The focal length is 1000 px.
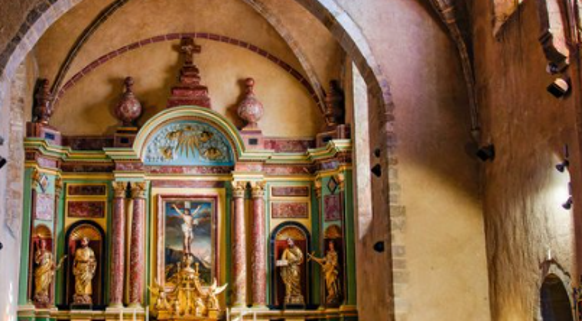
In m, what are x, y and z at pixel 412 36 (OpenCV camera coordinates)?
(1.90, -1.94, 15.77)

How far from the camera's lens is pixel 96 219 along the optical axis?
21.5m

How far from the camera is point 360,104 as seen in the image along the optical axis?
1995 centimetres

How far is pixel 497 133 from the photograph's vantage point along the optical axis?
14.5 meters

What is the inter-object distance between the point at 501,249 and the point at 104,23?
10267 mm

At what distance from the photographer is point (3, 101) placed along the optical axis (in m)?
15.5

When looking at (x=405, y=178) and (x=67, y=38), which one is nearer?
(x=405, y=178)

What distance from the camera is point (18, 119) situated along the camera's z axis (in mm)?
19571

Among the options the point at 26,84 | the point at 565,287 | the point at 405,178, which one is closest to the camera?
the point at 565,287

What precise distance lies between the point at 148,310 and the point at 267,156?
417cm

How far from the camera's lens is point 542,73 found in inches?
500

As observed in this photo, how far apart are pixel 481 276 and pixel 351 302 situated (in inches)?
225

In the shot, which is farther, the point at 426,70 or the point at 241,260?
the point at 241,260

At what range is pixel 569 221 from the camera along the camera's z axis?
463 inches

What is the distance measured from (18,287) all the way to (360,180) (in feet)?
23.2

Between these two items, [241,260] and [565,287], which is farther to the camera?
[241,260]

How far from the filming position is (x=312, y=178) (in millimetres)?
21929

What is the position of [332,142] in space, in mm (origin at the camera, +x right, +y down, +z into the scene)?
(858, -372, 20592)

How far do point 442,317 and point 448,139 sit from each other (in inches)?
107

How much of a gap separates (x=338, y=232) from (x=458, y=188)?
624cm

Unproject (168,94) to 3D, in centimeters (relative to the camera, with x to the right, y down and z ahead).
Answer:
(-275, -147, 2220)

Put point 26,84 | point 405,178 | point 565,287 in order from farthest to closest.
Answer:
1. point 26,84
2. point 405,178
3. point 565,287

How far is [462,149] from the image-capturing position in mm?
15428
